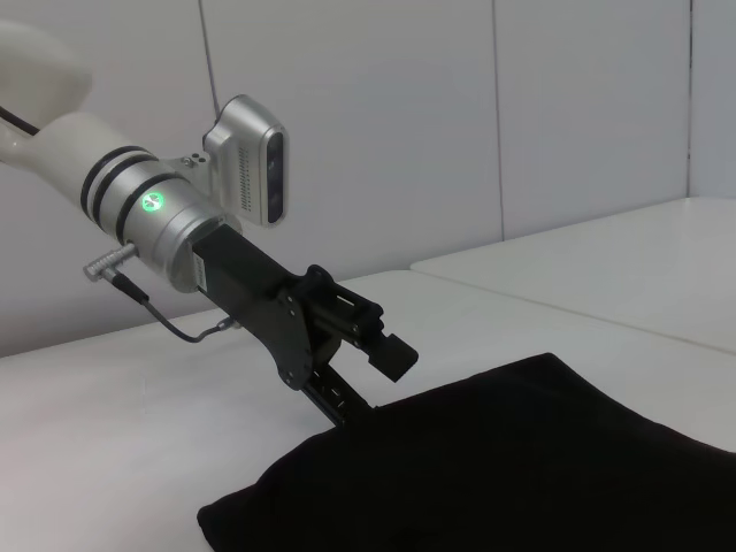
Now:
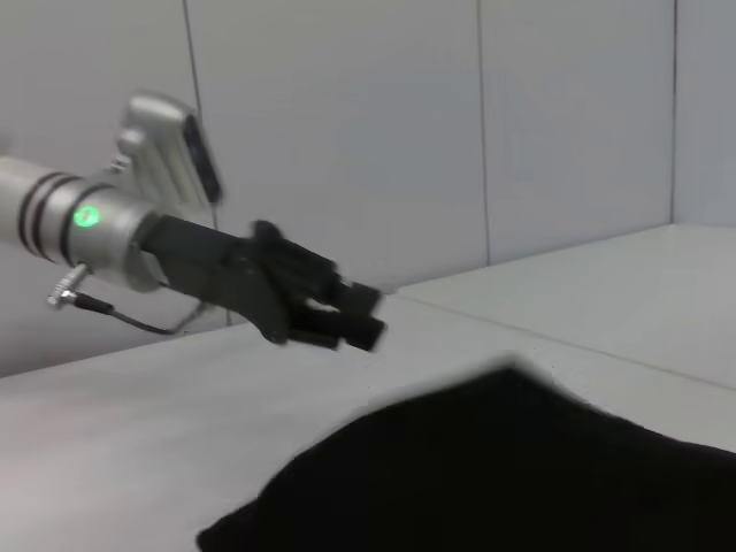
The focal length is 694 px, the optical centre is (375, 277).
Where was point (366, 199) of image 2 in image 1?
[380, 174]
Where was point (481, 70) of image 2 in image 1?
[496, 42]
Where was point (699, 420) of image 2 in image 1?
[722, 390]
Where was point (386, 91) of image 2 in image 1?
[401, 64]
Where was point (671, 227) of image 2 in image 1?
[687, 200]
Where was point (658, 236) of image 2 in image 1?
[674, 210]
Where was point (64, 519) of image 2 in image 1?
[92, 488]
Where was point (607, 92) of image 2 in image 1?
[624, 64]
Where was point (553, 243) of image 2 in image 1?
[568, 217]
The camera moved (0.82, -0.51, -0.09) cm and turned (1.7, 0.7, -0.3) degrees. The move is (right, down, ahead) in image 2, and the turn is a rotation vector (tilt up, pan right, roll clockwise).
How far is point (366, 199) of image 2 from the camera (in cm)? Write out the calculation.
Same point in image 1: (380, 174)
Lens distortion: small
With the camera's turn undone = (380, 174) rotated by (-1.7, -0.7, 0.3) degrees = (372, 195)
Parallax in x = 372 - 366 = 6 px, too small to triangulate
Depth ≈ 89.9 cm
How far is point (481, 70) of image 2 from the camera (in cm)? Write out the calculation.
Same point in image 1: (496, 42)
Lens distortion: small
With the camera's turn undone = (496, 42) rotated by (-1.7, -0.7, 0.3) degrees = (487, 66)
Parallax in x = 487 - 481 = 6 px, too small to triangulate
Depth ≈ 95.3 cm
